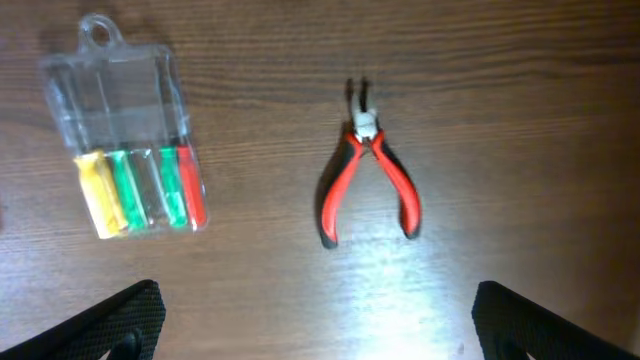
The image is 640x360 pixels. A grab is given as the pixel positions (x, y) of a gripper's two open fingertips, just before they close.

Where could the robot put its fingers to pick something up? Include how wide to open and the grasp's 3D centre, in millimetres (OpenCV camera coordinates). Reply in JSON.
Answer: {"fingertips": [[310, 211], [427, 192]], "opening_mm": 82, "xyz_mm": [36, 16, 225]}

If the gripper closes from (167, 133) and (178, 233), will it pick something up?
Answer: Yes

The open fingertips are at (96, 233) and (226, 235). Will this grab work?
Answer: No

